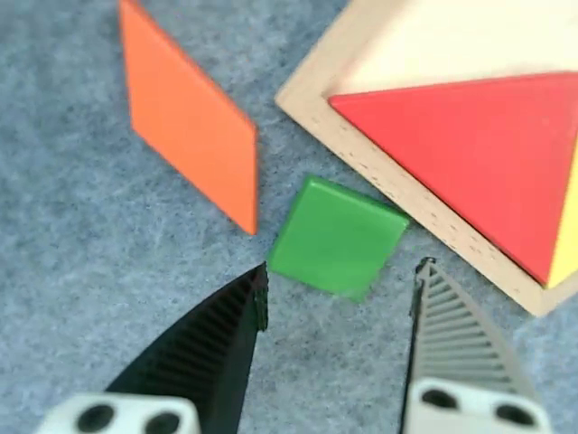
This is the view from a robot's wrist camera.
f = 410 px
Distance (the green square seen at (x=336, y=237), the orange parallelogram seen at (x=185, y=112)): 60 millimeters
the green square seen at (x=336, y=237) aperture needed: 36 millimeters
